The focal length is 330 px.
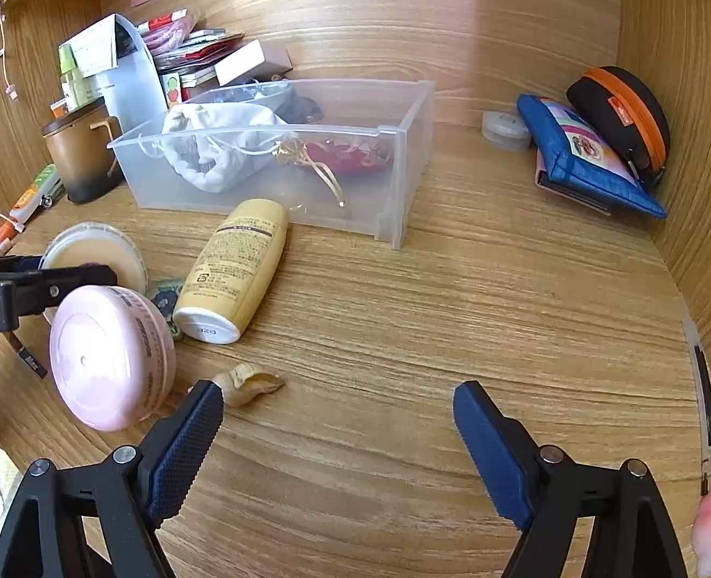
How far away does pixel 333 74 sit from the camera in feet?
1.234

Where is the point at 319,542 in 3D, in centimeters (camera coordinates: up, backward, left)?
(-9.1, -9.5, 1.2)

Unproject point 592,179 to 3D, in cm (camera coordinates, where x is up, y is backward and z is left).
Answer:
(8.7, -20.4, -18.7)

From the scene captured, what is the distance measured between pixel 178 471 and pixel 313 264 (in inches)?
5.84

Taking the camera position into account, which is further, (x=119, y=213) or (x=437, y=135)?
(x=437, y=135)

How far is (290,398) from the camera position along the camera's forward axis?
13.9 cm

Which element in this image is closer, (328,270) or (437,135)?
(328,270)

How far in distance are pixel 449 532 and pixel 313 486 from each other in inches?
2.18

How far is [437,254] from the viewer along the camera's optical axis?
205 mm

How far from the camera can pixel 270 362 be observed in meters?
0.152

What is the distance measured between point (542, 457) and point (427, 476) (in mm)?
58

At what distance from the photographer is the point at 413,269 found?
19.6 cm

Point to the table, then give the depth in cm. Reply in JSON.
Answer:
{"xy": [451, 318], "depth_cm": 16.9}

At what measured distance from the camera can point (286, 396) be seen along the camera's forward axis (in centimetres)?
14.0

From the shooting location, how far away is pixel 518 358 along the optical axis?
0.489 ft

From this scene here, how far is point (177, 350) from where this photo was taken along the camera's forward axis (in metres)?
0.156

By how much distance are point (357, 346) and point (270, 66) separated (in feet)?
1.199

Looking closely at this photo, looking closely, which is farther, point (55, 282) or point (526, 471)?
point (55, 282)
